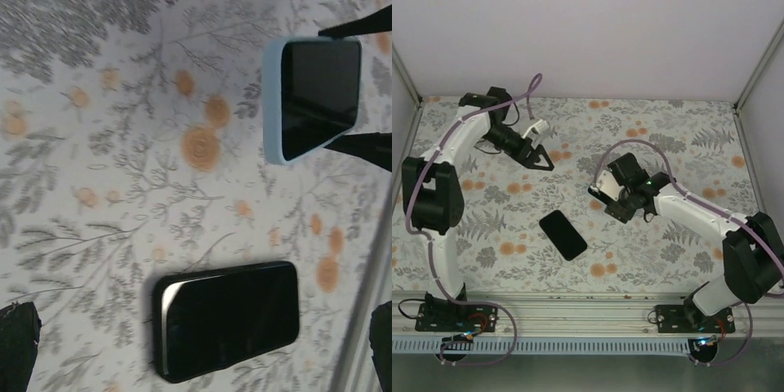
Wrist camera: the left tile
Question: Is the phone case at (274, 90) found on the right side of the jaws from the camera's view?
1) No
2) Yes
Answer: 2) Yes

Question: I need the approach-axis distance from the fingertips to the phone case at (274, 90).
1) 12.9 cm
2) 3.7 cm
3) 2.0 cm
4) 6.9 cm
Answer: 1) 12.9 cm

